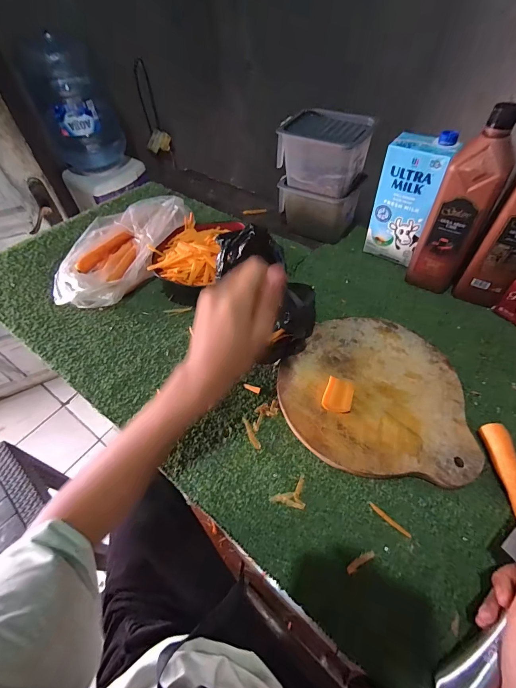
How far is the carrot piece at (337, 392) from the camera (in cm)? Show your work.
Opposite edges: (343, 379), (333, 412)
Actual span ≈ 4.5 cm
Span in the image = √((343 − 333)² + (412 − 379)²) = 34 px
Focal length ≈ 320 px
Depth = focal length × actual span / span in the image = 320 × 4.5 / 34 = 42.4 cm
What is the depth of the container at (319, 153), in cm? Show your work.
Opposite edges: (276, 133), (373, 133)
Actual span ≈ 17.9 cm
Span in the image = 373 − 276 = 97 px
Depth = focal length × actual span / span in the image = 320 × 17.9 / 97 = 59.1 cm
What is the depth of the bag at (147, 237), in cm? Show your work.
Opposite edges: (169, 195), (76, 307)
Actual span ≈ 27.6 cm
Span in the image = √((169 − 76)² + (307 − 195)²) = 146 px
Depth = focal length × actual span / span in the image = 320 × 27.6 / 146 = 60.5 cm
